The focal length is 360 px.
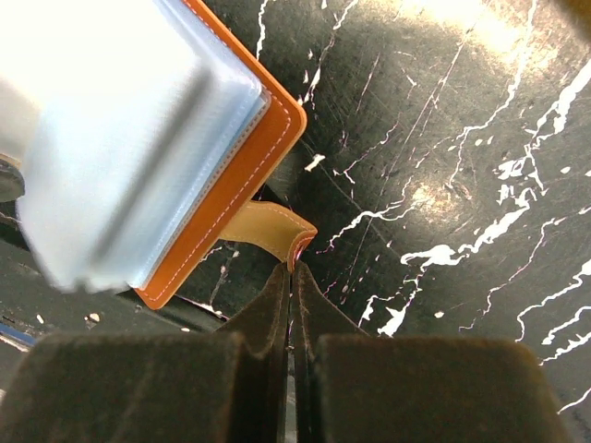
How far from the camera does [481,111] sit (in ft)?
0.396

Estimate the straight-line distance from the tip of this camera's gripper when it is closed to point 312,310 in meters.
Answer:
0.055

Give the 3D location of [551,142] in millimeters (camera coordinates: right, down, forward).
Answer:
(87, -28, 122)

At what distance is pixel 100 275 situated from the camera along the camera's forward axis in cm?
12.6

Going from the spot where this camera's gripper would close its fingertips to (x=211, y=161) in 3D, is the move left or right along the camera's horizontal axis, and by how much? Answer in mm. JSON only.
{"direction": "left", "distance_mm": 23}

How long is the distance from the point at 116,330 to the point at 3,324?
7.4cm

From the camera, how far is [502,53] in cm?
11.3

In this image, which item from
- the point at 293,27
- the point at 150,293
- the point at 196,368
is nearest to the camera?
the point at 196,368

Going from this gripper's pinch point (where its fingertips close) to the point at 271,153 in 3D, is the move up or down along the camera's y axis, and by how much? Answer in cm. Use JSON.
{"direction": "up", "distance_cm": 4.1}

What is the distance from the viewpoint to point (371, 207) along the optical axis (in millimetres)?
142

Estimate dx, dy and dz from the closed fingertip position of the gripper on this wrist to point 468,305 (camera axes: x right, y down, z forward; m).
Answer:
(0.076, 0.015, 0.005)

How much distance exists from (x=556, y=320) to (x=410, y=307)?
0.197 feet

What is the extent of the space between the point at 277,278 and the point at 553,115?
10.7 centimetres

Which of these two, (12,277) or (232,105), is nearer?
(232,105)

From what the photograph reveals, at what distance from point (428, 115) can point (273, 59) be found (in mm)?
57

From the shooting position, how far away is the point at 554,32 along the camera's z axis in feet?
0.356

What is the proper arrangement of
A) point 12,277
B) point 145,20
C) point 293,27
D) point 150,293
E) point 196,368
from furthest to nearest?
1. point 12,277
2. point 150,293
3. point 293,27
4. point 145,20
5. point 196,368

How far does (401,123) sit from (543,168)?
5.2 cm

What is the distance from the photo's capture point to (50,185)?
10.6cm

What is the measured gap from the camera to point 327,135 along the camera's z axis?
0.132m

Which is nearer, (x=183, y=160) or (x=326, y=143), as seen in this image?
(x=183, y=160)

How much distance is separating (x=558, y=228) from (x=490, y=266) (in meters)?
0.027

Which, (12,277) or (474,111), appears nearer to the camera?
(474,111)

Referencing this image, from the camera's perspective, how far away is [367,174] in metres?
0.136

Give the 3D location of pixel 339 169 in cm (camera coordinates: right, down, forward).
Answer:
(1.6, -2.1, 13.7)

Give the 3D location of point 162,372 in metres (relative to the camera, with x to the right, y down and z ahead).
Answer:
(-0.012, 0.013, 0.031)

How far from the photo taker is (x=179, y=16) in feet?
0.320
